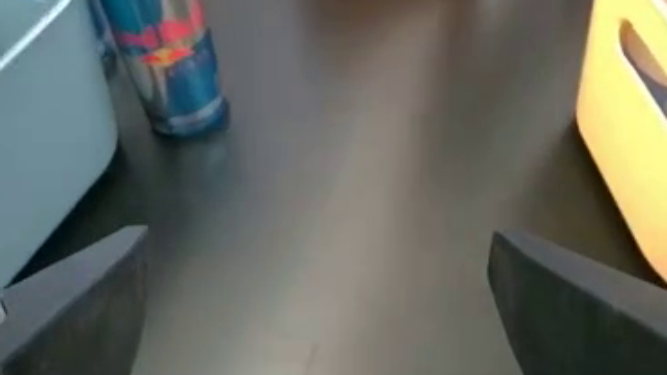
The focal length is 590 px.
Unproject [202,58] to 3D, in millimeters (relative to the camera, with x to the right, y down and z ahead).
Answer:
(-76, -74, 328)

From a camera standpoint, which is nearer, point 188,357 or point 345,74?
point 188,357

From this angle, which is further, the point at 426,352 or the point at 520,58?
the point at 520,58

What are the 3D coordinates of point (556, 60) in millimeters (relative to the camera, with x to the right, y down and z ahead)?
(146, -85, 401)

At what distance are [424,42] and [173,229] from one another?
220mm

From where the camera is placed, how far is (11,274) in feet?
0.926

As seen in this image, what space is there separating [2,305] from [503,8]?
42.8 cm

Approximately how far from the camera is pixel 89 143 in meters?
0.299

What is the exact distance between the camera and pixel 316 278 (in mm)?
307

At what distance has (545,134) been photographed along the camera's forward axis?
363mm

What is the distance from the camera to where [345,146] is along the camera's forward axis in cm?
36.5

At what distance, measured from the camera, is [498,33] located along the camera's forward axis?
420 mm

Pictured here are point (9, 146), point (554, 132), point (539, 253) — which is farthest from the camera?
point (554, 132)

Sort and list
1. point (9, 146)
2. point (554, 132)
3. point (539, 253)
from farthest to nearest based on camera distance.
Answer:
point (554, 132)
point (9, 146)
point (539, 253)

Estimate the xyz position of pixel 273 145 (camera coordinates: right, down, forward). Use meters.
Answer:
(-0.039, -0.027, 0.365)

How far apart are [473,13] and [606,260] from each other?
0.689ft

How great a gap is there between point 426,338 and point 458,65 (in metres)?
0.199

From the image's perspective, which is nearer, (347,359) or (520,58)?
(347,359)

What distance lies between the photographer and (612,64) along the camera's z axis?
11.42 inches

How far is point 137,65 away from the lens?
316 millimetres

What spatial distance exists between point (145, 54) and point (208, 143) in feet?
0.248

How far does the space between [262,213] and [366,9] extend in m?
0.194

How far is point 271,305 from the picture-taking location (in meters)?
0.298
